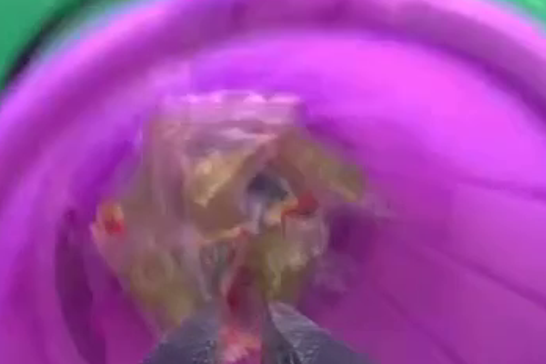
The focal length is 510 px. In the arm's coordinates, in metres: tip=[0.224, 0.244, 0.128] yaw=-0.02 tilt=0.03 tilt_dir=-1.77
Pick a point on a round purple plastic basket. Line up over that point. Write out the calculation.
Round purple plastic basket: pixel (504, 298)
Spot straight below the gripper: (230, 203)
Error right in the image ≈ 0.076 m
Error up in the image ≈ -0.010 m
Image right, in the arm's axes = (cos(yaw), sin(yaw)) = (cos(-0.02), sin(-0.02)) = (1.000, -0.020)
Image up, in the arm's axes = (-sin(yaw), cos(yaw)) = (0.020, 1.000)
Move = error right × image right + error up × image up = 0.076 × (1.000, -0.020) + (-0.010) × (0.020, 1.000) = (0.076, -0.012) m
New position = tip + move = (0.224, 0.244) + (0.076, -0.012) = (0.300, 0.232) m
Length of the move = √(0.076² + (-0.012)²) = 0.077 m
Lined up already (within 0.02 m)? 0.077 ≥ 0.02, so no
